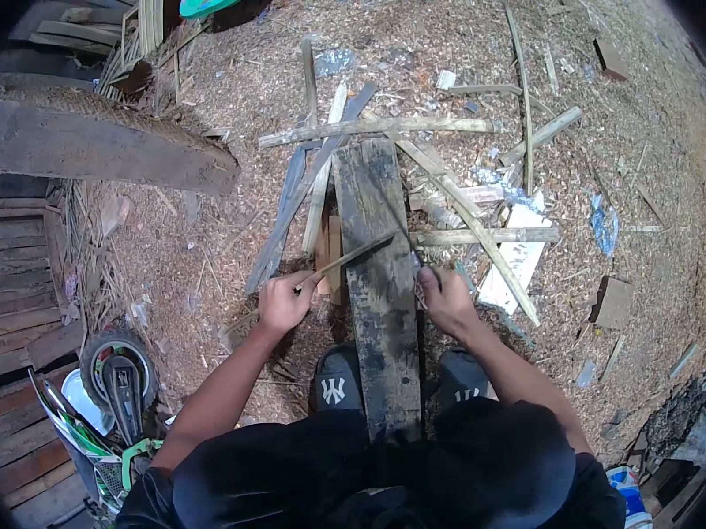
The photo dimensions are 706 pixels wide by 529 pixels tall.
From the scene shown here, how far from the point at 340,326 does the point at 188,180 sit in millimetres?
423

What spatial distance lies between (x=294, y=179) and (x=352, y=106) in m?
0.181

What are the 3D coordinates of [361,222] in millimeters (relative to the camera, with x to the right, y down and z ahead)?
(15, -71, 457)

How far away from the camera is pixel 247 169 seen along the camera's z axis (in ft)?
1.651

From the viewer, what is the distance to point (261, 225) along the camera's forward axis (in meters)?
0.564

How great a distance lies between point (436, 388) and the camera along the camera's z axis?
1.658ft

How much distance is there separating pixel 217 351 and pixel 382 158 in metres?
0.640

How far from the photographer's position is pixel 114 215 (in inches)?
28.57

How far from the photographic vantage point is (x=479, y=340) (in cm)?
35.7

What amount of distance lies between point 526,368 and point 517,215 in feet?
0.873

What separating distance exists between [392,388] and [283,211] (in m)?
0.412

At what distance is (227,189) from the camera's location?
0.531 metres

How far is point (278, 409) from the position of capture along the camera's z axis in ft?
2.097

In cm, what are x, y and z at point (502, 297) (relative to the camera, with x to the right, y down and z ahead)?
(28.7, 6.2, 46.1)

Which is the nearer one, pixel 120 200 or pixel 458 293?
pixel 458 293

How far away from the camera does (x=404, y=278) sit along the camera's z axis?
45.5cm

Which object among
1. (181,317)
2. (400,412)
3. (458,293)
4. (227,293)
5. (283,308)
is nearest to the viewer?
(458,293)

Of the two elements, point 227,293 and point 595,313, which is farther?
point 227,293

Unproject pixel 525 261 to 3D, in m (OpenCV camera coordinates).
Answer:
(0.327, -0.007, 0.440)

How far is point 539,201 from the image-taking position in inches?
16.24

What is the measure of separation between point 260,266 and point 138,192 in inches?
23.44

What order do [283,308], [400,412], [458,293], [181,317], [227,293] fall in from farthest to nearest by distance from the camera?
1. [181,317]
2. [227,293]
3. [400,412]
4. [283,308]
5. [458,293]
